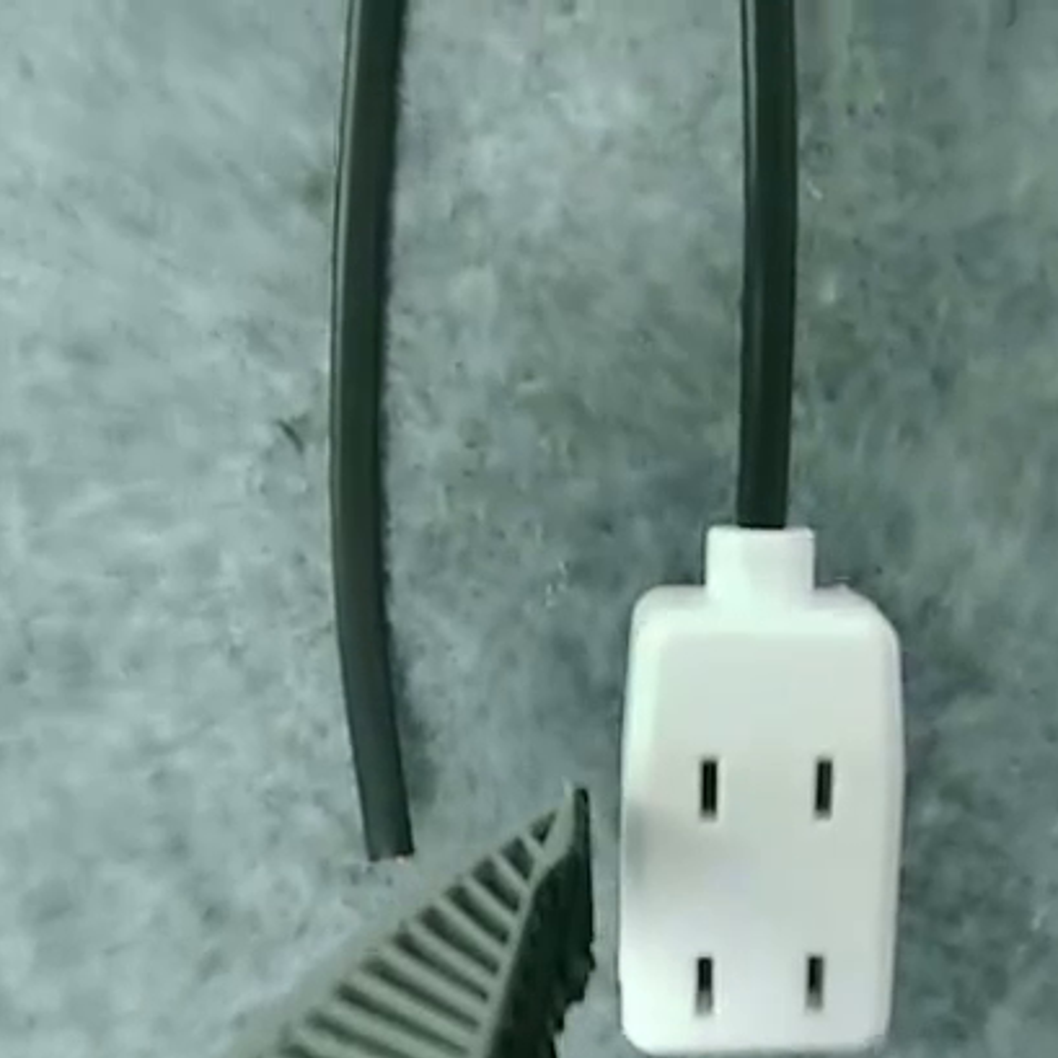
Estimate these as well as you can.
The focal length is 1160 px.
The socket block length? Answer: 0.056 metres
Exceeds 0.06 metres in width: the socket block? Answer: no
Please tell me the depth of the socket block as seen from the camera. Answer: 0.121 metres
